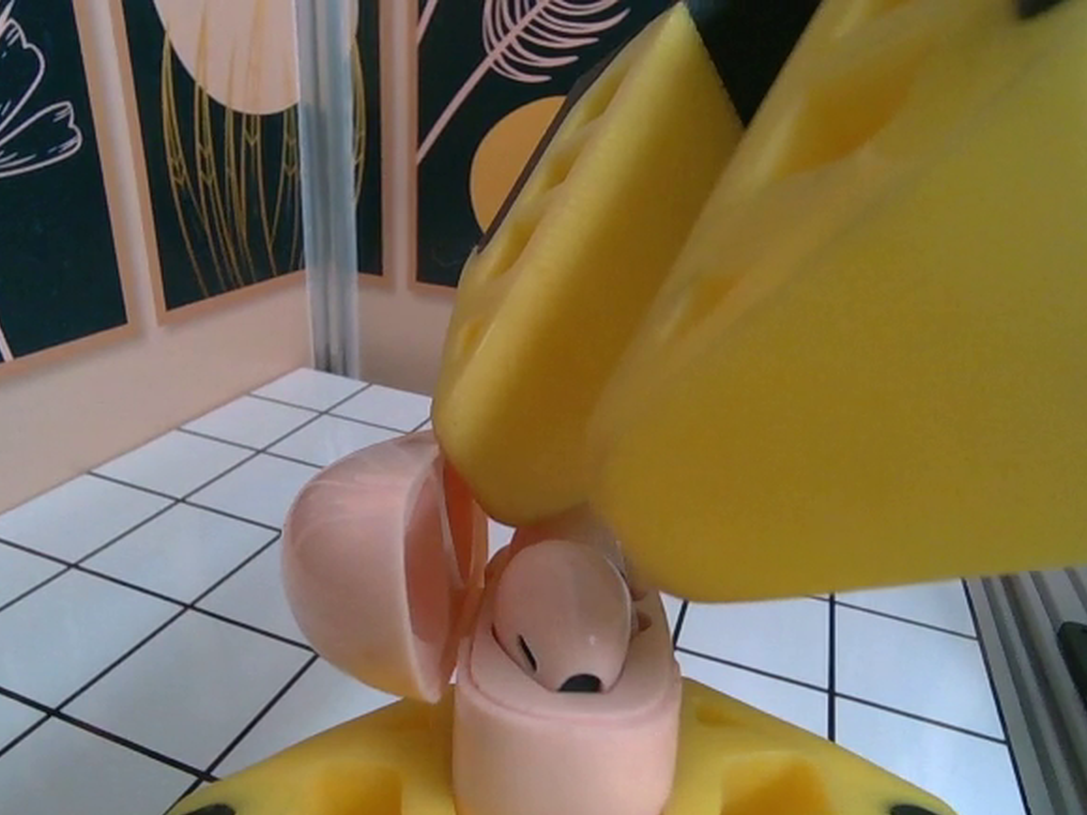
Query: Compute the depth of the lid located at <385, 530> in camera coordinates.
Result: 2.5 in or so.
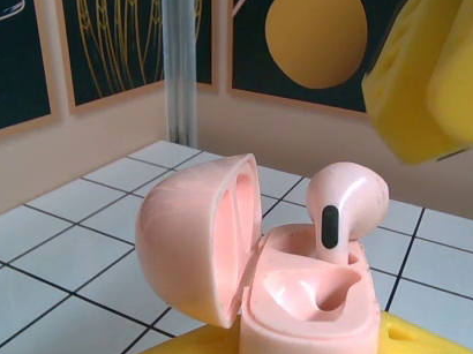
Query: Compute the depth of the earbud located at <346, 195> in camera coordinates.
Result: 3.3 in or so.
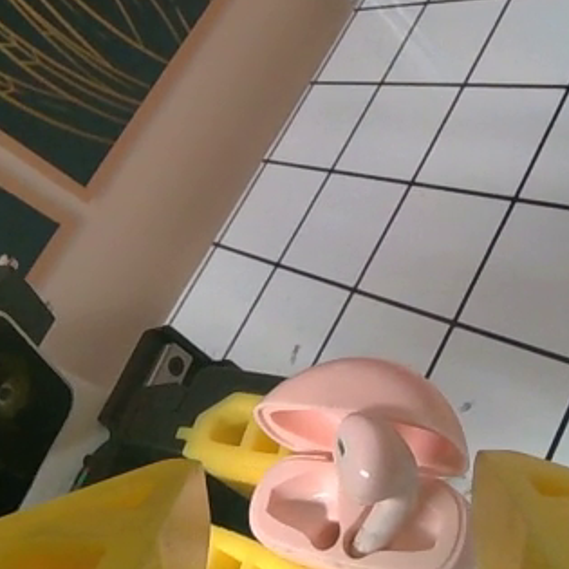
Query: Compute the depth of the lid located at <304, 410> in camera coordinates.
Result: 5.8 in or so.
